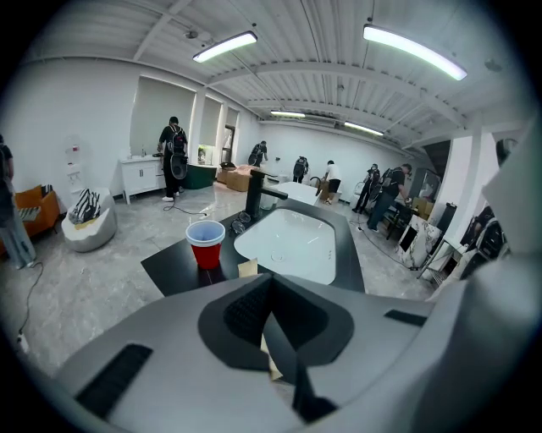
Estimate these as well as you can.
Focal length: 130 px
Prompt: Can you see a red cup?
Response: Yes.

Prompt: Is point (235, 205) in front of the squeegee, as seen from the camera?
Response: Not in this picture.

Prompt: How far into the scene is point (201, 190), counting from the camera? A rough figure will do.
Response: 287 cm.

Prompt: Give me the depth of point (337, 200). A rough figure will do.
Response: 429 cm.

